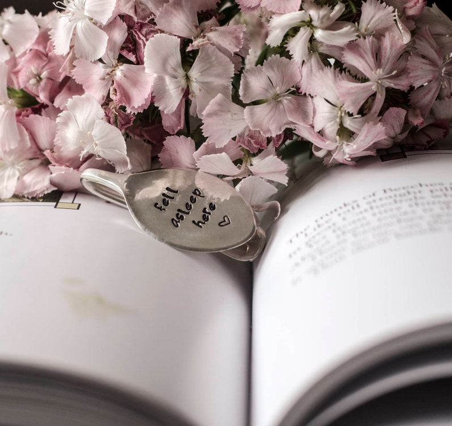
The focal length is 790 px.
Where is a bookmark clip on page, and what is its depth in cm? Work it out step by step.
Location: (184, 209)
Edges: (82, 173), (264, 238)
Apparent size = √((264 - 82)² + (238 - 173)²) = 193 px
True size ≈ 6.4 cm
Distance = focal length × true size / apparent size = 790 × 6.4 / 193 = 26.2 cm
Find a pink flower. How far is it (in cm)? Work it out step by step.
Location: (115, 74)
Edges: (104, 27), (138, 110)
Apparent size = √((138 - 104)² + (110 - 27)²) = 90 px
True size ≈ 2.9 cm
Distance = focal length × true size / apparent size = 790 × 2.9 / 90 = 25.5 cm
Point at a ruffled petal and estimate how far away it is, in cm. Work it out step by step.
Location: (209, 78)
Edges: (197, 114), (218, 50)
Apparent size = √((218 - 197)² + (114 - 50)²) = 67 px
True size ≈ 2.1 cm
Distance = focal length × true size / apparent size = 790 × 2.1 / 67 = 24.8 cm
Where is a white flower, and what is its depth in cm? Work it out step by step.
Location: (179, 80)
Edges: (144, 60), (230, 90)
Apparent size = √((230 - 144)² + (90 - 60)²) = 91 px
True size ≈ 2.9 cm
Distance = focal length × true size / apparent size = 790 × 2.9 / 91 = 25.2 cm
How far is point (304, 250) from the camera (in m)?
0.243
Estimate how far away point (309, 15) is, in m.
0.242
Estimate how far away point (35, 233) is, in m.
0.253
